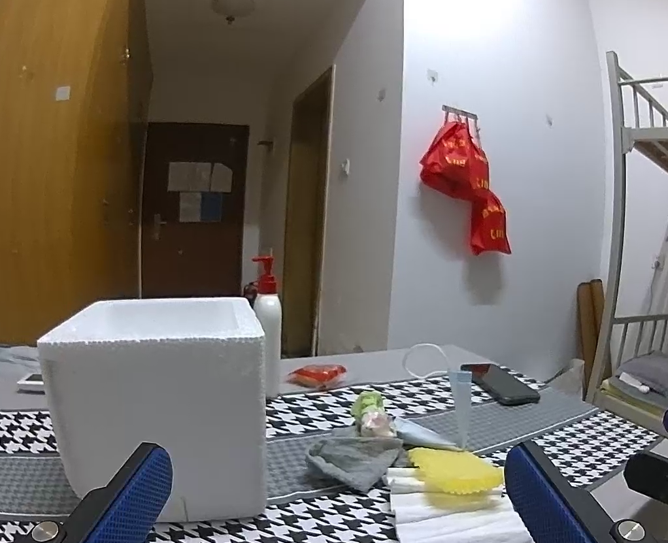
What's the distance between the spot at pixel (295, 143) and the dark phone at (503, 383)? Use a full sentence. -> Measured point to point, the spot at pixel (295, 143) and the dark phone at (503, 383) are 2733 millimeters apart.
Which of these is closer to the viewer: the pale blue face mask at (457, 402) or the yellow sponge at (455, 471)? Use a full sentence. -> In the comparison between the pale blue face mask at (457, 402) and the yellow sponge at (455, 471), the closer to the camera is the yellow sponge.
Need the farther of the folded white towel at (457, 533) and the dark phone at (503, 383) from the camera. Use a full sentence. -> Out of the folded white towel at (457, 533) and the dark phone at (503, 383), the one further from the camera is the dark phone.
